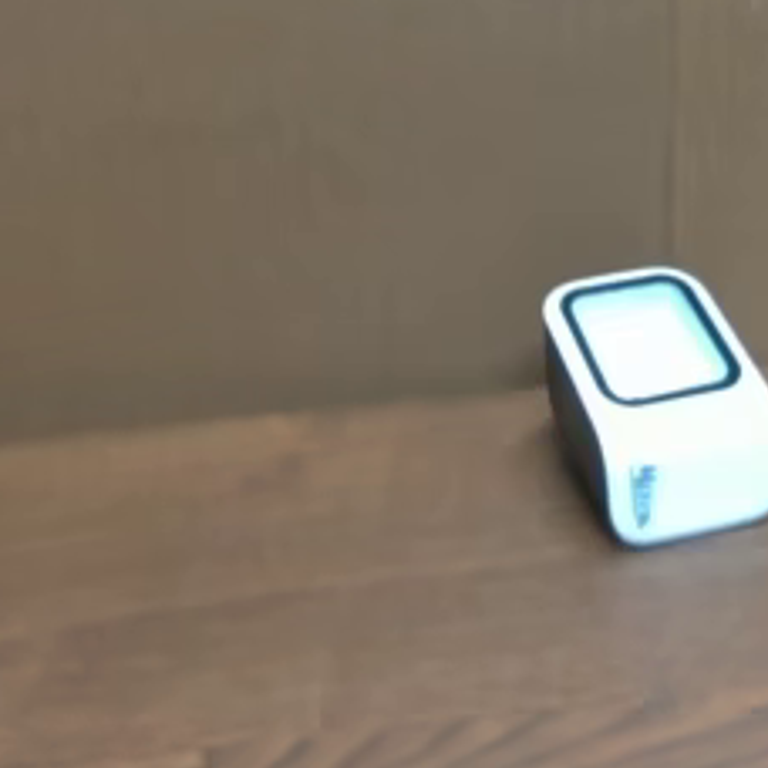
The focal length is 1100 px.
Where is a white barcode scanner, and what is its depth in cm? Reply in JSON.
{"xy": [672, 429], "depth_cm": 50.4}
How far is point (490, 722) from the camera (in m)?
0.43
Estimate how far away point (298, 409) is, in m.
0.69
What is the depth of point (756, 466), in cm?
51.4
